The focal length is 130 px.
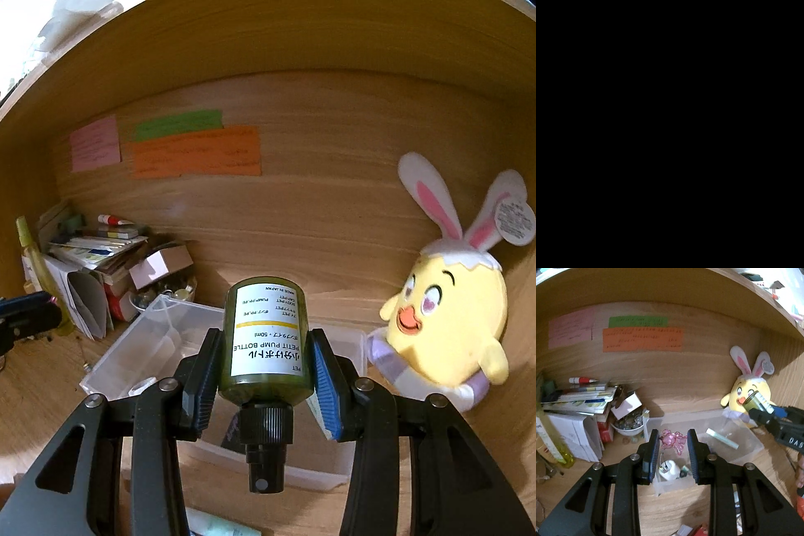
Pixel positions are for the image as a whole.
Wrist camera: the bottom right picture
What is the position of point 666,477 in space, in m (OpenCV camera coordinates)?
(-0.008, 0.148, 0.216)

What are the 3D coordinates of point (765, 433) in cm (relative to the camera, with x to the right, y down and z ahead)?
(35.6, 12.0, 36.3)

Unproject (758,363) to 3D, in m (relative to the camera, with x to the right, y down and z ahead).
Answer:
(0.309, -0.134, 0.346)

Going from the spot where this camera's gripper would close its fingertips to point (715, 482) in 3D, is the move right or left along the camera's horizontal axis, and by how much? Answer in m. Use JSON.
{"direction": "right", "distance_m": 0.020}

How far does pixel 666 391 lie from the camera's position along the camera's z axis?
38.3cm

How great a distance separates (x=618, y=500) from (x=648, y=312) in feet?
1.103

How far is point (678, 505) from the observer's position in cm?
18.6

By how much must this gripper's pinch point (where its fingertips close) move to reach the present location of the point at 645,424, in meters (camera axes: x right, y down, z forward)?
(-0.058, 0.016, 0.140)

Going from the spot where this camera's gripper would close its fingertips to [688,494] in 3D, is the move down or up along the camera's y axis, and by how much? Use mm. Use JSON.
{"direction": "down", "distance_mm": 157}

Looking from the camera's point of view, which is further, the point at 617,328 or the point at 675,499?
the point at 617,328

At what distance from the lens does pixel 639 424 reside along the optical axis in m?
0.300

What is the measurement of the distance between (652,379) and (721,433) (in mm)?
269

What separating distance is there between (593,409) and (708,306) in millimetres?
336

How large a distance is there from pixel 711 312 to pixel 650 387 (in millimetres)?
286

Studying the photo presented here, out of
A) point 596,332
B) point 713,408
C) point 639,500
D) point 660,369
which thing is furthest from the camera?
point 713,408

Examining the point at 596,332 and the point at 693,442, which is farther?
the point at 596,332

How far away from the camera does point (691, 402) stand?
1.409 ft

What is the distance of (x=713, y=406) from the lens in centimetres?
47.0

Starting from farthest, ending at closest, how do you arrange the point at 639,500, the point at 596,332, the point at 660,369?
the point at 660,369 → the point at 596,332 → the point at 639,500

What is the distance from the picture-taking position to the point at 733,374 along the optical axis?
16.35 inches

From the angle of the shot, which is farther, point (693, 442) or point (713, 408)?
point (713, 408)

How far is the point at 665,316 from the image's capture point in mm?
265

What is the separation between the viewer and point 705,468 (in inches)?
2.77

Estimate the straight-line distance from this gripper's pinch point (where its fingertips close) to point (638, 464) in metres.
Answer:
0.063

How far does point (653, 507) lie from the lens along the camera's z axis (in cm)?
17.9

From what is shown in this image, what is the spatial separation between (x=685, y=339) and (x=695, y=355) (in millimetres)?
59

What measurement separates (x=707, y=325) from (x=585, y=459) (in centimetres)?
47.6
